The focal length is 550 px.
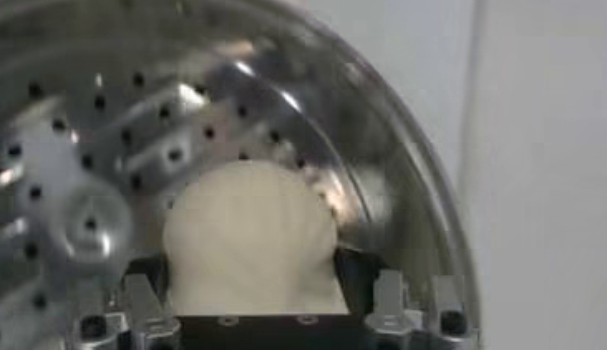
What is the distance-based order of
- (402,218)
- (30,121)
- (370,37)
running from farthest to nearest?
1. (370,37)
2. (402,218)
3. (30,121)

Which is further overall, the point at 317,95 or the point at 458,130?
the point at 458,130

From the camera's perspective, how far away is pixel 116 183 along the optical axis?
0.280 meters

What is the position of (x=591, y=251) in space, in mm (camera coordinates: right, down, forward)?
(210, 55, 438)

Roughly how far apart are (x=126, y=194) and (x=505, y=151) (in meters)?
0.377

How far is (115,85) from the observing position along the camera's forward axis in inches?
11.22

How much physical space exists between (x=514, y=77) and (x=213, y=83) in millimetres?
351

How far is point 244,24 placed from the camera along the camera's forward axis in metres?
0.259

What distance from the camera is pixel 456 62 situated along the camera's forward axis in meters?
0.585

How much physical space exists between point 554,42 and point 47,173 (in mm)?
451

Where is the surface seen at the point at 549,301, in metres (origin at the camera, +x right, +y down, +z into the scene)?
(0.187, 0.096, 0.455)

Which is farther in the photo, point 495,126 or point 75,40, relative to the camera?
point 495,126

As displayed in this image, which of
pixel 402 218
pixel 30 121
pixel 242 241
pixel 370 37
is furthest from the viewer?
pixel 370 37

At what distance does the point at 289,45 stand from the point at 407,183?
9.3 centimetres

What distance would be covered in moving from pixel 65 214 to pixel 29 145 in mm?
40

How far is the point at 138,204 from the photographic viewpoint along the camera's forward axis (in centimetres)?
28.4

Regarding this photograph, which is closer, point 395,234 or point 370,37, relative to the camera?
point 395,234

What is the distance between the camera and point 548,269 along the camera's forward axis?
46.4 cm

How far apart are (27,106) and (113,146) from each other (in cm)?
4.8

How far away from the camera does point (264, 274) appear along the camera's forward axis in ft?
0.765

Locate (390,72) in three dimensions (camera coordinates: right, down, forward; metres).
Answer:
(0.083, -0.101, 0.546)

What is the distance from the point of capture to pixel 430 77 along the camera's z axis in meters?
0.567

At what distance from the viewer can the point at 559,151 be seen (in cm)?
48.5
